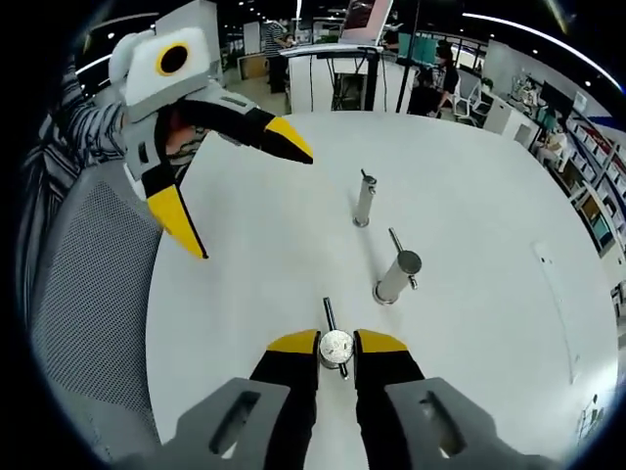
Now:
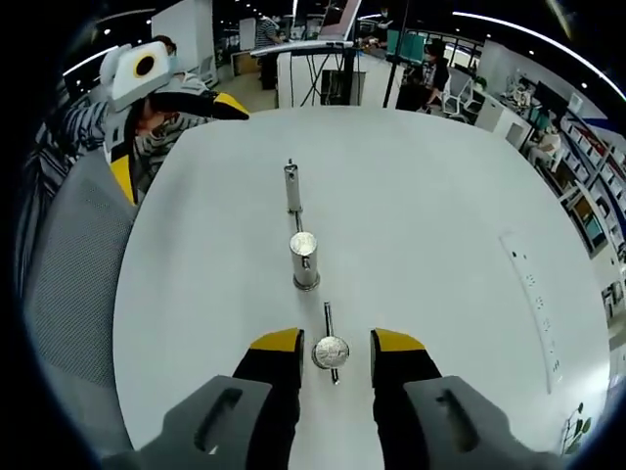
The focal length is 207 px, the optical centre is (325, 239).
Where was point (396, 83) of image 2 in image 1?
[408, 87]
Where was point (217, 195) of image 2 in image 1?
[263, 203]
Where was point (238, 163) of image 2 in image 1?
[280, 168]
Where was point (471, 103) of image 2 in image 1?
[480, 104]
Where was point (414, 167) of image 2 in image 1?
[454, 178]
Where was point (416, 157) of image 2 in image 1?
[453, 166]
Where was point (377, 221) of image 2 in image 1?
[434, 233]
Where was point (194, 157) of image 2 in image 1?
[225, 160]
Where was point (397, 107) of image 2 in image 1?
[409, 111]
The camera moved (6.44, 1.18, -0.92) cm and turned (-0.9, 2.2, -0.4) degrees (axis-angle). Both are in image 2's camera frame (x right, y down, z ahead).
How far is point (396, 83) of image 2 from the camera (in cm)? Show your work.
Same point in image 1: (408, 87)
Lens distortion: too large to triangulate
Depth ≈ 145.7 cm
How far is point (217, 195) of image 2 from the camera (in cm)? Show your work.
Same point in image 1: (263, 203)
Lens distortion: too large to triangulate
Depth ≈ 26.1 cm
